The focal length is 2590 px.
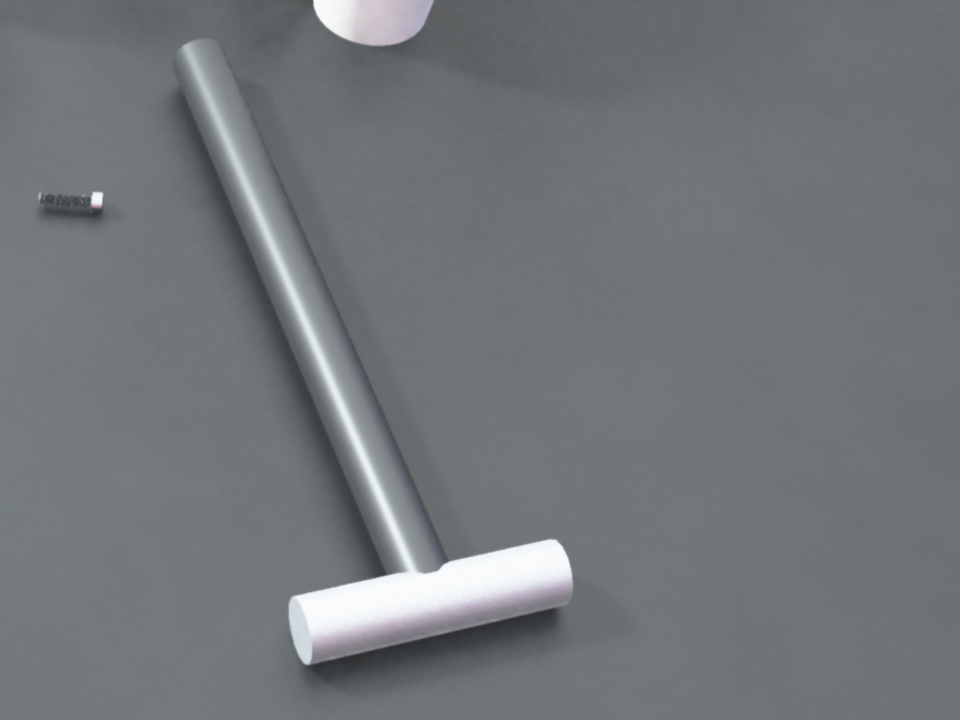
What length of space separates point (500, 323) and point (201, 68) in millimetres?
182

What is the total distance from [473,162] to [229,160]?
121mm

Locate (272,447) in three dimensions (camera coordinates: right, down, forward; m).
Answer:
(-0.086, 0.036, 1.072)

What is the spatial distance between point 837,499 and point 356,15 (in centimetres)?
32.8

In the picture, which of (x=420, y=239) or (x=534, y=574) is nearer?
(x=534, y=574)

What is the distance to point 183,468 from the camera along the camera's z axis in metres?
1.058

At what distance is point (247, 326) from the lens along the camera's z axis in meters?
1.112

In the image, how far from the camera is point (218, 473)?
41.70 inches

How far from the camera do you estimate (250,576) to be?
1029 millimetres

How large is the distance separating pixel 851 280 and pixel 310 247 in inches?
9.99

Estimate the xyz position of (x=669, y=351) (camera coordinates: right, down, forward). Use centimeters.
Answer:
(8.4, -0.4, 114.3)

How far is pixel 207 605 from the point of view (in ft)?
3.337

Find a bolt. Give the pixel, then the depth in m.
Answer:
(74,200), 1.134 m

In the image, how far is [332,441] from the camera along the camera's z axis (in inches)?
41.83

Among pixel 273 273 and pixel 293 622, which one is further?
pixel 273 273

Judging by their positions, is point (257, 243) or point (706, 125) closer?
point (257, 243)

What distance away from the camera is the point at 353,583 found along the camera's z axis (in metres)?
1.012

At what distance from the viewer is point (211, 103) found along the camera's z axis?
1.161 metres
